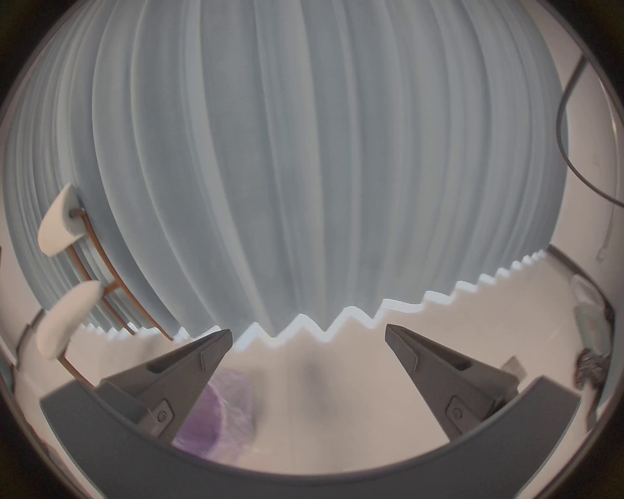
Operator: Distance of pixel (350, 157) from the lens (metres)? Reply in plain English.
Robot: The camera is separated from pixel (350, 157) by 0.342 metres.
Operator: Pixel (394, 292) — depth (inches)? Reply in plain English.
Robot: The range from the camera to pixel (394, 292) is 24.9 inches.
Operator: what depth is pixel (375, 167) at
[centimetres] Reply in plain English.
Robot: From the viewpoint of this photo, pixel (375, 167) is 35.4 centimetres away.
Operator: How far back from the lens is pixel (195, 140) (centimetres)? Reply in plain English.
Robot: In this image, the depth of pixel (195, 140) is roughly 30.7 centimetres.
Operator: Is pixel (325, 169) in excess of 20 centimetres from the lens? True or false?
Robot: true
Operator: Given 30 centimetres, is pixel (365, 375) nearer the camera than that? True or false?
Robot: false
